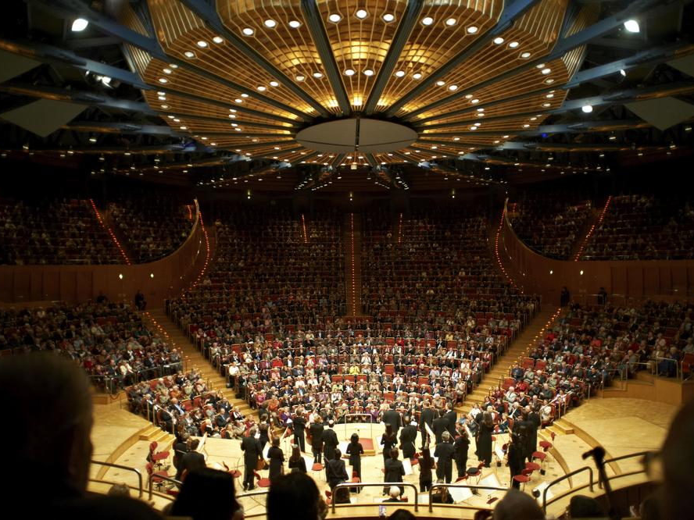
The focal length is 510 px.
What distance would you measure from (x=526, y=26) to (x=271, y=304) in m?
17.3

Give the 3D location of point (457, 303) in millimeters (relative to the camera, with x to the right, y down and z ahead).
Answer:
(5010, 1964, 22810)

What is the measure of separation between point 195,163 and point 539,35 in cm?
1486

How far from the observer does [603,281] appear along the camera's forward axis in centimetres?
2170

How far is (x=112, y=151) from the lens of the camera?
16.8m

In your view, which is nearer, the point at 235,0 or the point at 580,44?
the point at 235,0

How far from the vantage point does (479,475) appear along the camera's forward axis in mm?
10804

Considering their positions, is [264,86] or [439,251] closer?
[264,86]

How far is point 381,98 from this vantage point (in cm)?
988

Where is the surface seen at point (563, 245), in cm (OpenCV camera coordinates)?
(1037, -69, 2408)

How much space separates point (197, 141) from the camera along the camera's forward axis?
16791 mm

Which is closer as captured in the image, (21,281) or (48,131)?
(48,131)

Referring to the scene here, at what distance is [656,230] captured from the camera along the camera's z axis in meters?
21.0

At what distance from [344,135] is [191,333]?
39.4 feet

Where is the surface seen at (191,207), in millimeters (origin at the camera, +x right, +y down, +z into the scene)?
(-8242, -2805, 27063)

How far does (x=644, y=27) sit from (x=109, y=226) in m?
21.9

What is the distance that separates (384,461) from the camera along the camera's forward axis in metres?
9.84

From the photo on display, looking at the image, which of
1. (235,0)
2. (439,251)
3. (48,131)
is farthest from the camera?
(439,251)

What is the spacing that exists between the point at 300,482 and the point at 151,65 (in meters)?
8.10

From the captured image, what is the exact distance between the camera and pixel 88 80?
11.9m

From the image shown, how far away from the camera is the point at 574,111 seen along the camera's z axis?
14286 millimetres

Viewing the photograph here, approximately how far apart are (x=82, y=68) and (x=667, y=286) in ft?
67.6

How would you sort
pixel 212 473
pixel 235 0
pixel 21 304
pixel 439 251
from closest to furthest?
pixel 212 473
pixel 235 0
pixel 21 304
pixel 439 251
